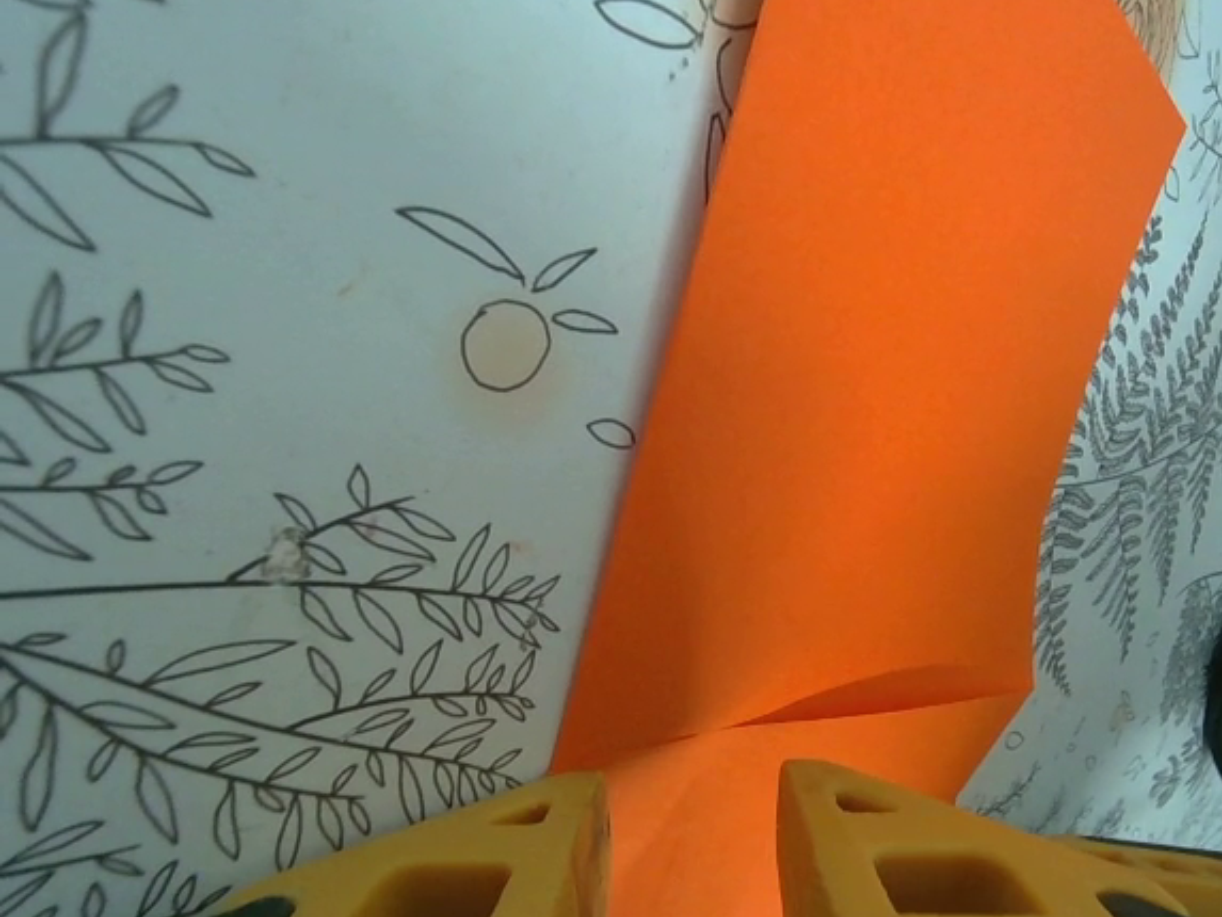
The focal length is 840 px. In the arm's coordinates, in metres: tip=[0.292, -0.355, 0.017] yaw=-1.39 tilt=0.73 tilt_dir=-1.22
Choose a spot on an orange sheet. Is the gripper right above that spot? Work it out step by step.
Orange sheet: pixel (950, 150)
Going straight down, the gripper lands at: (651, 776)
Offset right in the picture ≈ 0.048 m
Offset up in the picture ≈ 0.069 m
Picture right, in the arm's axes = (cos(yaw), sin(yaw)) = (cos(-1.39), sin(-1.39)) = (0.180, -0.984)
Picture up, in the arm's axes = (-sin(yaw), cos(yaw)) = (0.984, 0.180)
Move = offset right × picture right + offset up × picture up = 0.048 × (0.180, -0.984) + 0.069 × (0.984, 0.180) = (0.077, -0.035) m
New position = tip + move = (0.292, -0.355) + (0.077, -0.035) = (0.369, -0.390) m
Distance to move = √(0.077² + (-0.035)²) = 0.085 m
Lined up (within 0.02 m)? 0.085 ≥ 0.02, so no
